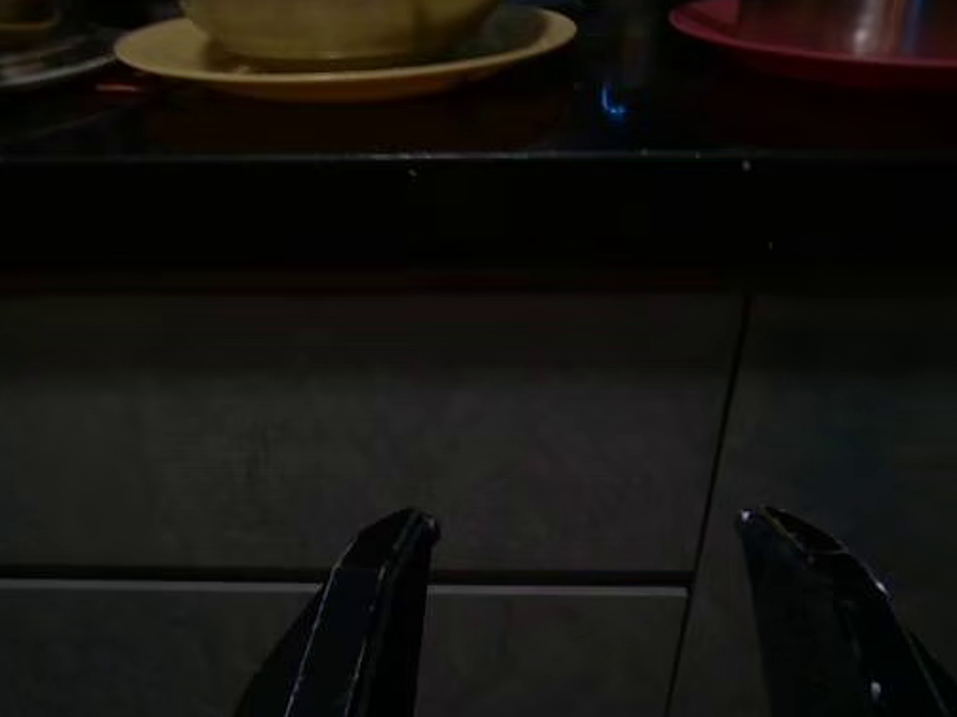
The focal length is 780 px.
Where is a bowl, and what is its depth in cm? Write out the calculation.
Position in the image: (292, 27)
Opposite edges: (203, 28), (475, 28)
Size in the image = 475 - 203 = 272 px
Actual size: about 11.8 cm
Depth = focal length * actual size / size in the image = 780 * 11.8 / 272 = 33.8 cm
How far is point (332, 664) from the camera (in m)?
0.074
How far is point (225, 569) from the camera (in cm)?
41.0
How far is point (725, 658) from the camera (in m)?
0.449
